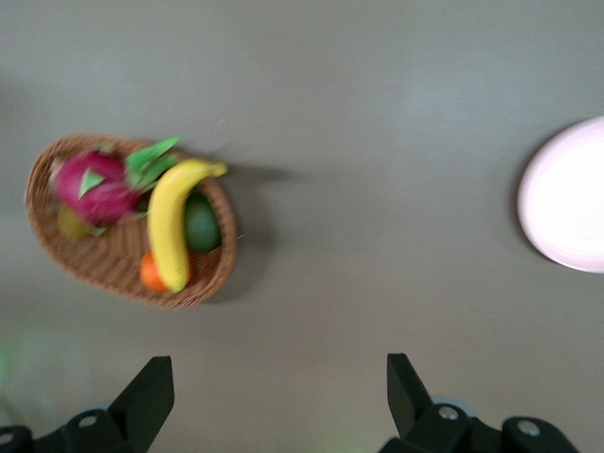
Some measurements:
Relative to the point at (149,116), the point at (38,430) is further back by 9in.
Measured point to point, the point at (149,116) and the point at (479,340) are 24in apart.
From where the picture was taken, the point at (252,328) is about 24in away.
The depth of the point at (583,361) is 21in.
Of the point at (479,340) and the point at (208,337), the one farther from the camera is the point at (208,337).
